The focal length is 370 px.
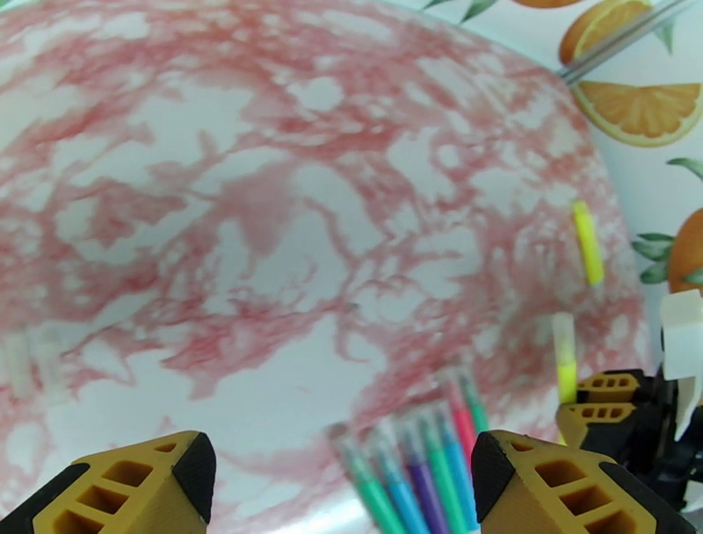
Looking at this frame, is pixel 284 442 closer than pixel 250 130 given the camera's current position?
Yes

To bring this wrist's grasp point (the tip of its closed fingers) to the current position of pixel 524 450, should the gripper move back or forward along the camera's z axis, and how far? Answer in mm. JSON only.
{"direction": "back", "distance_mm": 16}

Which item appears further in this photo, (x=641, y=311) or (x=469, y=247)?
(x=641, y=311)

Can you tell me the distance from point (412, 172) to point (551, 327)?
8.67 inches

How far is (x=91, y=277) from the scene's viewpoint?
0.589ft

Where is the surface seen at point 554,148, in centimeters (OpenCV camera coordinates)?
(30.5, -17.7, 45.1)

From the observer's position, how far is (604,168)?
1.799ft

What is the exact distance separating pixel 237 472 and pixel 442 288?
0.201m

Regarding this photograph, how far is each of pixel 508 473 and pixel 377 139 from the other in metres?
0.276

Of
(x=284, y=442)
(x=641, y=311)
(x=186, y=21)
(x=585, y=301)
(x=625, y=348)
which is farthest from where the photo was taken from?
(x=641, y=311)

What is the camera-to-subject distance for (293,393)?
218 mm

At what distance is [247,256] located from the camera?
22.6 cm

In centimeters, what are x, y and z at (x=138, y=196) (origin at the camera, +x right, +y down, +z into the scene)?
(-12.8, -4.7, 20.2)

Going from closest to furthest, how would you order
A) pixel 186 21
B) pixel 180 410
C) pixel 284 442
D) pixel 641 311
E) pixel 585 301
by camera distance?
pixel 180 410
pixel 284 442
pixel 186 21
pixel 585 301
pixel 641 311

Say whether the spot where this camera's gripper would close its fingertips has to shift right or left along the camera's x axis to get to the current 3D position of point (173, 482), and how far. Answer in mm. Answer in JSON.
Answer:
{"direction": "left", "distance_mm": 41}

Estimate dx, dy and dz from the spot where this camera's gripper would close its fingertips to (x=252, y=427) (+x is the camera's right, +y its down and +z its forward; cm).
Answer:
(-5.6, 4.3, 11.2)

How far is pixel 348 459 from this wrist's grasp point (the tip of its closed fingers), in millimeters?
148

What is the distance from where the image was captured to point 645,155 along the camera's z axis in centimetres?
51.4

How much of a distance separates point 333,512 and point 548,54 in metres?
0.798

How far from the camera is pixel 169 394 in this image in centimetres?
18.5

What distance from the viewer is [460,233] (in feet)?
1.023

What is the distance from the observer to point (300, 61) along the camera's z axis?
283 mm

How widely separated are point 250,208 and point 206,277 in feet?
0.177

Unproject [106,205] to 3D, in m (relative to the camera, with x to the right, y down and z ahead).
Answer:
(-0.146, -0.041, 0.192)

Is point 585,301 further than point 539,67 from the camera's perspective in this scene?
No

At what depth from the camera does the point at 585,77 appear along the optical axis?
0.583m

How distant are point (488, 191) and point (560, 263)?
5.29 inches
